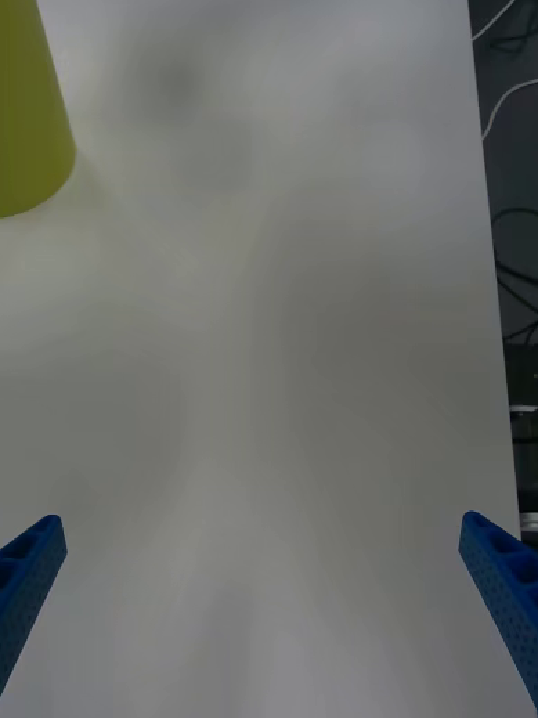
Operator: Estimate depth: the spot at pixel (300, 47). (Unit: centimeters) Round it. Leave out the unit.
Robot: 65
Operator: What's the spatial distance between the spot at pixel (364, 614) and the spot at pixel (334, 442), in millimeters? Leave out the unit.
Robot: 126
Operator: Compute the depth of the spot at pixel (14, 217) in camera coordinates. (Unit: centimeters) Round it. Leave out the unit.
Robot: 54
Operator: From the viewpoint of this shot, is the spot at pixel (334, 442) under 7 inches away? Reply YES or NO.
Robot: NO.
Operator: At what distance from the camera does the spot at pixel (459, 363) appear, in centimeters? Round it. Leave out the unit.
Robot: 45
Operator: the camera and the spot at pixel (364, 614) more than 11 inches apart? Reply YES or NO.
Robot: YES.
